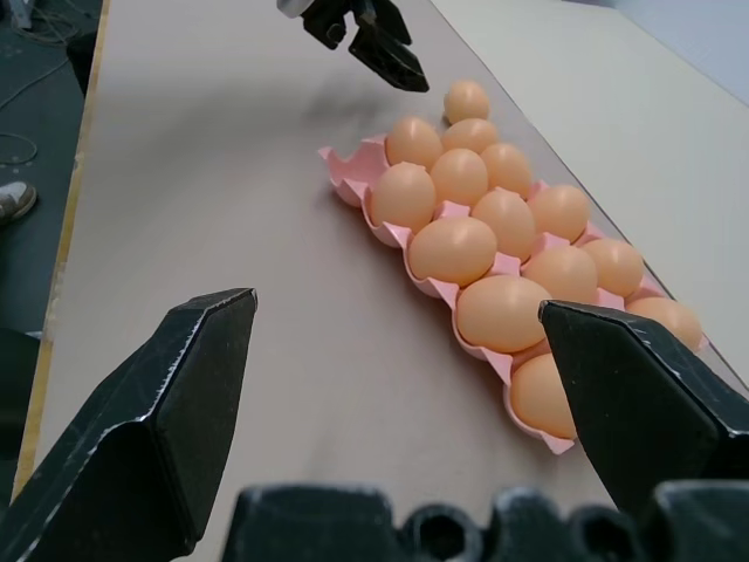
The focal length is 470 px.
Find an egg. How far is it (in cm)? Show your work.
Location: (453, 251)
Opposite edges: (411, 242), (494, 256)
Span in pixels = √((494 - 411)² + (256 - 242)²) = 84 px
Actual span ≈ 4.7 cm
Distance from the camera = focal length · actual span / span in pixels = 470 · 4.7 / 84 = 26.3 cm
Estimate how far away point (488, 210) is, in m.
0.291
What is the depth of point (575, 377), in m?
0.089
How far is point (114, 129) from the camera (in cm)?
32.8
